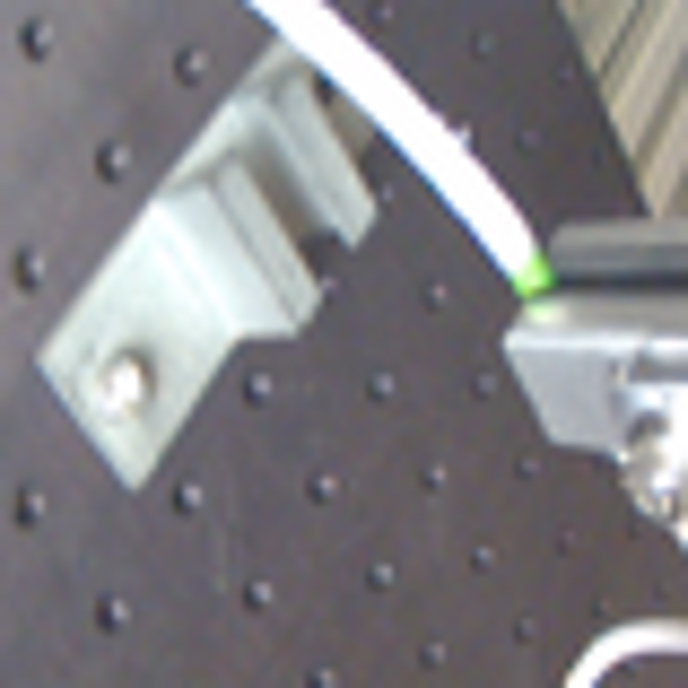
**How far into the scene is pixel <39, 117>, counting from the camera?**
0.174 m or so.

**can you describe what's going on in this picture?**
it's a blurry close-up of a dark surface covered in rows of small dots, with a bent pale metal bracket fastened to it on the left. a thick white tube or cable curves down from the top to a bright green tip beside a silvery metal part on the right. there's also a thin pale curved piece in the bottom right corner.

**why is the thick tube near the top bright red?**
it's actually white, not red.

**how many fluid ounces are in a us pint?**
there are 16 us fluid ounces in a us pint.

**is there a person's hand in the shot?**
no, there's no hand in view.

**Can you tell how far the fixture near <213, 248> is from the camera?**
Approximately 0.179 m.

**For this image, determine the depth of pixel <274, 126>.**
Approximately 0.180 m.

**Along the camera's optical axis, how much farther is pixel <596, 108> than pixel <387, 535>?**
Just about 0.049 m.

